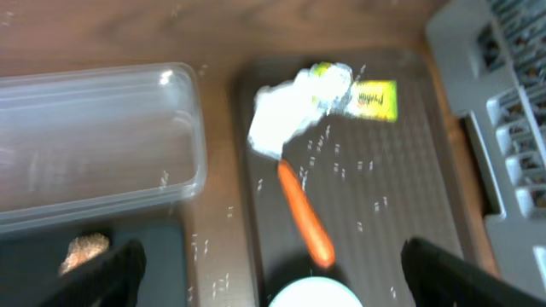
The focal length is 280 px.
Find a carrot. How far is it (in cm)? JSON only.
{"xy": [317, 240], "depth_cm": 33.3}
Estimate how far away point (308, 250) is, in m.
0.353
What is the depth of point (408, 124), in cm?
40.5
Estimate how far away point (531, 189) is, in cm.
33.4
